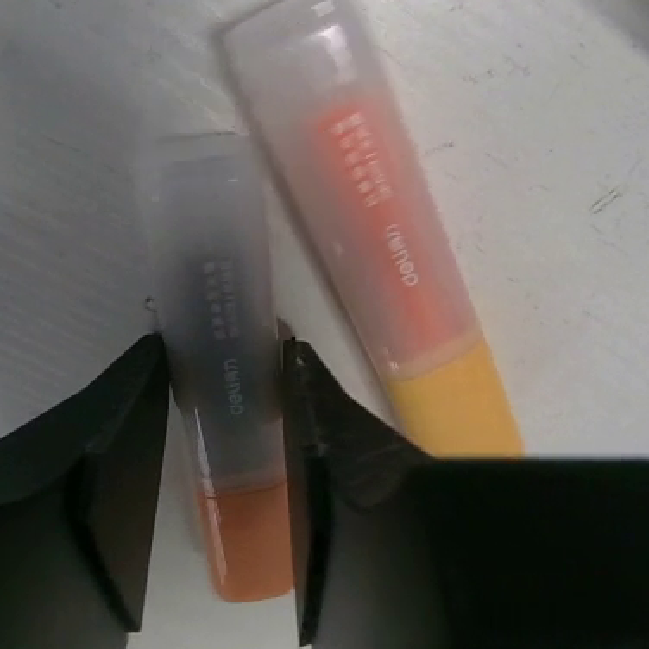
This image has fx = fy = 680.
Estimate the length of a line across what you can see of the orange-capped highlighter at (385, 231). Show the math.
True size ≈ 2.6 cm
Opposite edges: (320, 257), (436, 211)
Size in pixels = √((436 − 320)² + (257 − 211)²) = 125 px
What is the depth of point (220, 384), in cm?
13.8
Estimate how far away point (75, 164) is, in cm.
12.8
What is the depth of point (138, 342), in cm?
13.9
